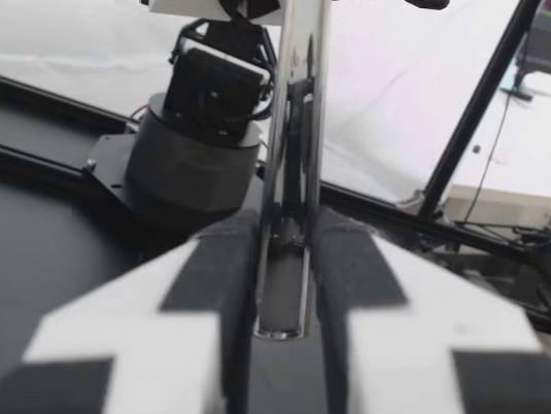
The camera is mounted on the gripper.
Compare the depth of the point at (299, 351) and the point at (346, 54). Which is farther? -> the point at (346, 54)
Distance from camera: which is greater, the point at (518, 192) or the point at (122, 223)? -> the point at (518, 192)
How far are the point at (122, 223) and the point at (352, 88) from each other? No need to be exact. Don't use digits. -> forty-four centimetres
